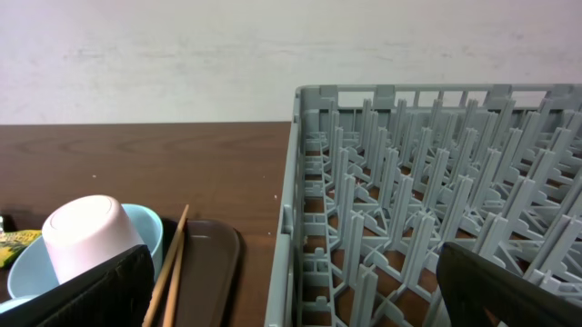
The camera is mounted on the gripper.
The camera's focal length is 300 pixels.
Q: If the camera pans steadily, which direction, right or left, makes the cup drop out of view soonest?
A: right
Q: Should someone push the cup leftward, as the camera sees it, to bring it within the gripper's reach?
A: no
Q: If the photo were mistakenly rotated 180 degrees and then flipped top-to-bottom, which side of centre would the yellow-green packet near (15, 240) be on, right or left?
A: right
